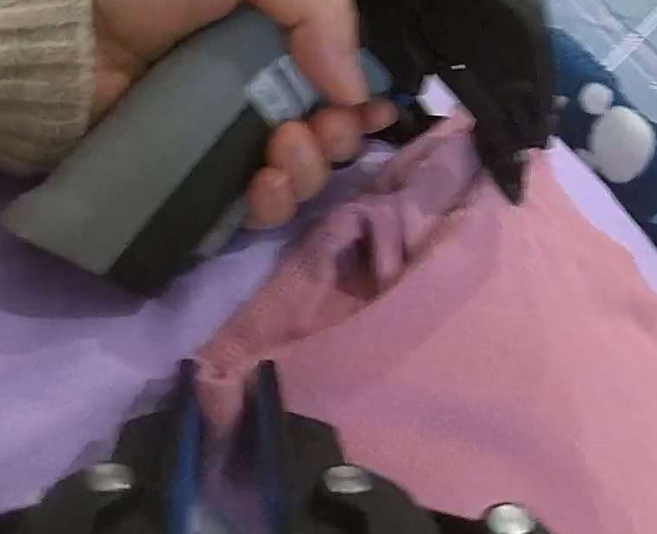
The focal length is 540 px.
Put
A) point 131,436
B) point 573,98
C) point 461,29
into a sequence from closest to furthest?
point 131,436, point 461,29, point 573,98

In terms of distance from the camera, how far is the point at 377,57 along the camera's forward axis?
0.524ft

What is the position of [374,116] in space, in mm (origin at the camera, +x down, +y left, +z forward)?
(-46, -15, 163)

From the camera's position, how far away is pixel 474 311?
0.176 metres

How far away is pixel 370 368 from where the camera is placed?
0.140 m

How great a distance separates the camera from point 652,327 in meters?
0.268

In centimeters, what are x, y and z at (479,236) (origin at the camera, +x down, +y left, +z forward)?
(-1.1, -5.9, 20.3)

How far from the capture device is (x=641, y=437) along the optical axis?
0.644ft

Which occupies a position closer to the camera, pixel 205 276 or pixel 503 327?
pixel 205 276

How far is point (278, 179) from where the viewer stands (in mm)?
138

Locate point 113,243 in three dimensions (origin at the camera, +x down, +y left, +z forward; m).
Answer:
(-0.005, 0.046, 0.109)

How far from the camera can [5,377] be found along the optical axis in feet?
0.333

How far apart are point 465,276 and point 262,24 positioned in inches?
4.26

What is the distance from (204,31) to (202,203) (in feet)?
0.142

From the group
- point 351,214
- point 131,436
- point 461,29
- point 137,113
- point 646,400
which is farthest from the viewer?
point 646,400

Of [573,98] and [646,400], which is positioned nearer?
[646,400]

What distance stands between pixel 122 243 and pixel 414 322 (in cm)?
8.7

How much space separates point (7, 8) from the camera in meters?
0.091

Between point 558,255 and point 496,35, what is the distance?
134 mm

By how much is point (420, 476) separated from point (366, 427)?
0.77 inches

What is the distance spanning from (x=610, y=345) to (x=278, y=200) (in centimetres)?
17.9

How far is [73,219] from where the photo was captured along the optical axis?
10.3cm

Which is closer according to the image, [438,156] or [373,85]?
[373,85]
